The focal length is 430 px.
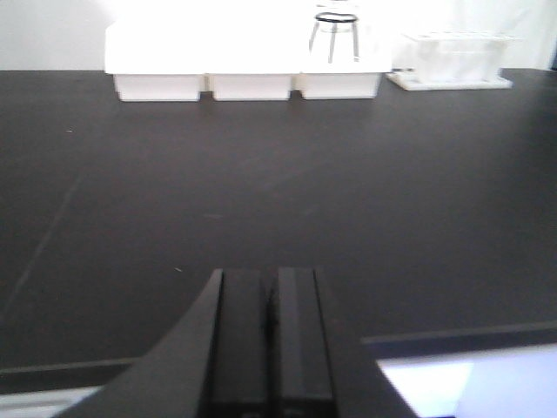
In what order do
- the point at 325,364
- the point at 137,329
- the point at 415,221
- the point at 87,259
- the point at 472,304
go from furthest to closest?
the point at 415,221 > the point at 87,259 > the point at 472,304 > the point at 137,329 > the point at 325,364

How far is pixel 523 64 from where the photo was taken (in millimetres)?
993

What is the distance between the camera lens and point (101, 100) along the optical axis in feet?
2.333

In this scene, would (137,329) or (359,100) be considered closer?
(137,329)

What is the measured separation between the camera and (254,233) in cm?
39.7

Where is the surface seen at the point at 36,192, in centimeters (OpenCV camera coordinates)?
(-24.1, 0.2, 45.3)

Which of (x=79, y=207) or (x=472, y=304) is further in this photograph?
(x=79, y=207)

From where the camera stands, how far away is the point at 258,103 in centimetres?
72.5

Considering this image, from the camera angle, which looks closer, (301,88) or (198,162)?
(198,162)

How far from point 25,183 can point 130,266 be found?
0.199m

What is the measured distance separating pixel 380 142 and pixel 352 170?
103 mm

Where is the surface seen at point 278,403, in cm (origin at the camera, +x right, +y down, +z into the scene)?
(0.2, 3.5, 7.2)

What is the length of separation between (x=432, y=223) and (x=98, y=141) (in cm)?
42.2

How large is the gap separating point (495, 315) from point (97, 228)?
1.111 feet

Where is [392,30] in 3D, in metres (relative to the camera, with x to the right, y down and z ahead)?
(0.269, -0.340, 0.919)

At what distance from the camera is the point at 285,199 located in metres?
0.452

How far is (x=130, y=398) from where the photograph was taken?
0.065 meters

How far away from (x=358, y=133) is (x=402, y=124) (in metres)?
0.085

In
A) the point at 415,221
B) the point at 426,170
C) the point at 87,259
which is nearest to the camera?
the point at 87,259

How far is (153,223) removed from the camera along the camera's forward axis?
16.04 inches

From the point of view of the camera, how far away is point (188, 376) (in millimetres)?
72

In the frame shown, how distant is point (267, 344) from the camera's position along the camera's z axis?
8.7 cm

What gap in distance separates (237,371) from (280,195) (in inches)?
14.98
